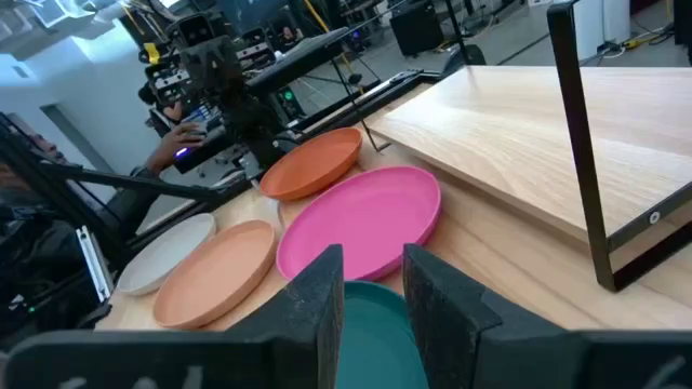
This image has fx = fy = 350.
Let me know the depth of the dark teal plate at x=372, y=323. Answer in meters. approximately 0.283 m
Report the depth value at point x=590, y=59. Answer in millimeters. approximately 2259 mm
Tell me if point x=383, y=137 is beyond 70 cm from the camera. no
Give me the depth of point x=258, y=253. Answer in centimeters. approximately 47.8 cm
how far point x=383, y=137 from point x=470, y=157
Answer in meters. approximately 0.180 m
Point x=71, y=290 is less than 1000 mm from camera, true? yes
